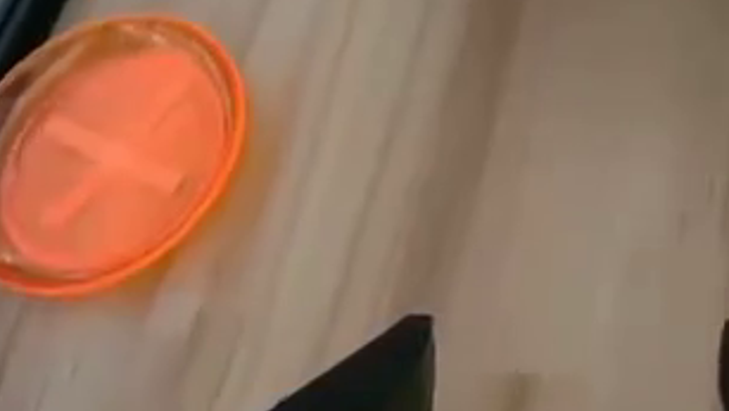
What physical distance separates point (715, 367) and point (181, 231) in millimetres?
247

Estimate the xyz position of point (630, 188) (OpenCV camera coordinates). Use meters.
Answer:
(0.116, -0.008, 0.323)

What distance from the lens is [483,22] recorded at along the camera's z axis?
390 millimetres

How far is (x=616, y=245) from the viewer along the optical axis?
1.029ft

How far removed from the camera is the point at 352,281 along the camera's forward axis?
0.35 meters

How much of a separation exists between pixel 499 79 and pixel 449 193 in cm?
6.5

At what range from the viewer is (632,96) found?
34.2 centimetres

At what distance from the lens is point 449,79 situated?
0.38 m

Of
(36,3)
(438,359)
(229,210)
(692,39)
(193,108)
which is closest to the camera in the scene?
(438,359)

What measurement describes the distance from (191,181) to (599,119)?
0.653 feet

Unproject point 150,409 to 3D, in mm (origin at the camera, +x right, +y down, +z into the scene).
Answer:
(-89, 88, 352)

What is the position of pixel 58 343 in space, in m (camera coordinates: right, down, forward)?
(-0.137, 0.064, 0.384)

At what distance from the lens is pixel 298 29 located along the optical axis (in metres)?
0.43

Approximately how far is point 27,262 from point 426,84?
0.21 metres

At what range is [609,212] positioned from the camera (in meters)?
0.32

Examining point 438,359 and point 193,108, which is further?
point 193,108

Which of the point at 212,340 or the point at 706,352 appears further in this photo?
the point at 212,340

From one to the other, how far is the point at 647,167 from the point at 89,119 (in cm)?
29.1

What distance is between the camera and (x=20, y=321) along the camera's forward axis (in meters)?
0.40

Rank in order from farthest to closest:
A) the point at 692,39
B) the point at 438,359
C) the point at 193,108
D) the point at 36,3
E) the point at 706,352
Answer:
the point at 36,3, the point at 193,108, the point at 692,39, the point at 438,359, the point at 706,352

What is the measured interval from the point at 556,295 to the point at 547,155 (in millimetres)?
68

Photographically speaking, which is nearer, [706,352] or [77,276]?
[706,352]

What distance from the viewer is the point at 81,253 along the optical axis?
401mm
